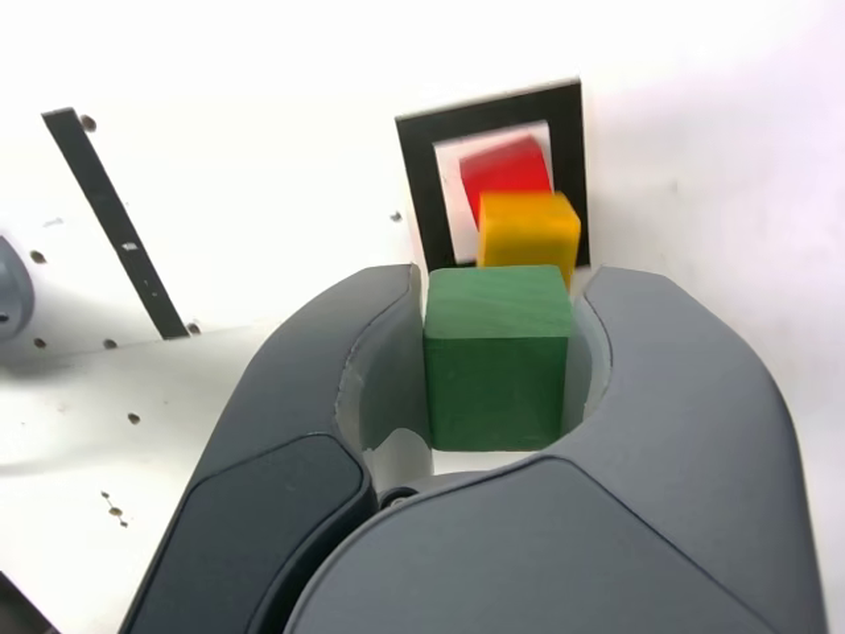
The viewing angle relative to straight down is 30 degrees.
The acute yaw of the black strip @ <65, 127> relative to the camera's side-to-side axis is 77 degrees.
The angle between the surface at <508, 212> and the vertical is 5 degrees.
